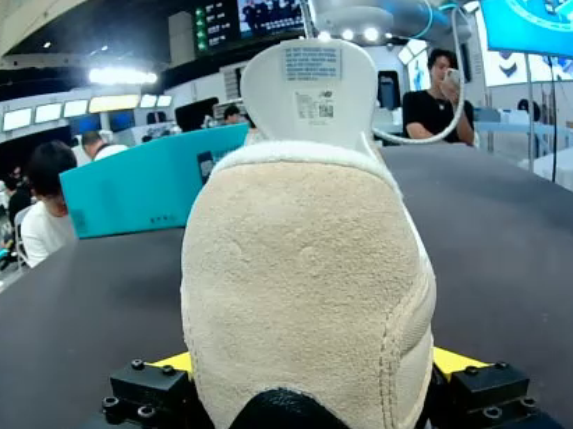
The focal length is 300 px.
nearest pick (the point at (204, 45), the point at (154, 302)):
The point at (154, 302).
measured depth of the point at (81, 174):
0.45 m.
more distant of the point at (490, 102) / the point at (508, 87):
The point at (490, 102).
shallower of the point at (545, 74) and the point at (85, 220):
The point at (85, 220).
distance the point at (490, 102) to the point at (81, 174):
5.29 m.
est. distance the point at (204, 45) to the point at (85, 220):
6.25 m.
